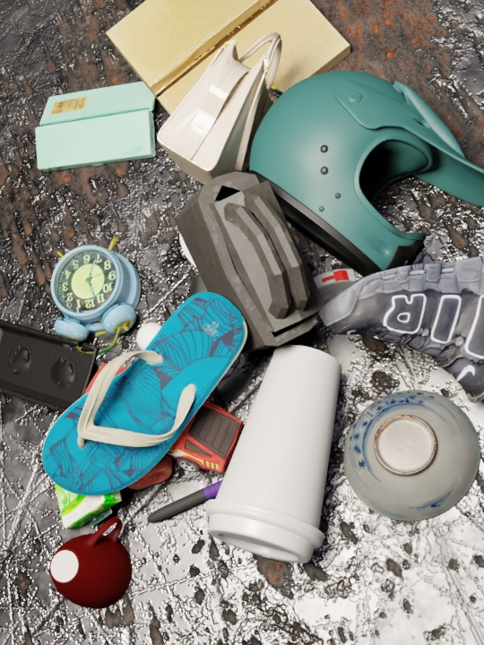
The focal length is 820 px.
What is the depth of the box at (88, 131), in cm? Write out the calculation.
Edge pixels: (35, 135), (154, 119)
Physical size across the view ≈ 17.7 cm
Size in the image = sqrt((154 - 35)^2 + (135 - 119)^2) = 120 px
Depth = focal length * physical size / size in the image = 820 * 17.7 / 120 = 121.0 cm
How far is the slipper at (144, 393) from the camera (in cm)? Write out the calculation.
Edge pixels: (230, 301), (65, 489)
Physical size across the view ≈ 27.7 cm
Size in the image = sqrt((230 - 65)^2 + (489 - 301)^2) = 250 px
Depth = focal length * physical size / size in the image = 820 * 27.7 / 250 = 90.9 cm
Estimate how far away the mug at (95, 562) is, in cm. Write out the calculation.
Edge pixels: (107, 519), (107, 606)
Physical size across the view ≈ 10.3 cm
Size in the image = 606 - 519 = 87 px
Depth = focal length * physical size / size in the image = 820 * 10.3 / 87 = 97.1 cm
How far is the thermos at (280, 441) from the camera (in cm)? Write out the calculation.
Edge pixels: (285, 346), (262, 556)
Physical size across the view ≈ 23.6 cm
Size in the image = sqrt((285 - 262)^2 + (556 - 346)^2) = 211 px
Depth = focal length * physical size / size in the image = 820 * 23.6 / 211 = 91.7 cm
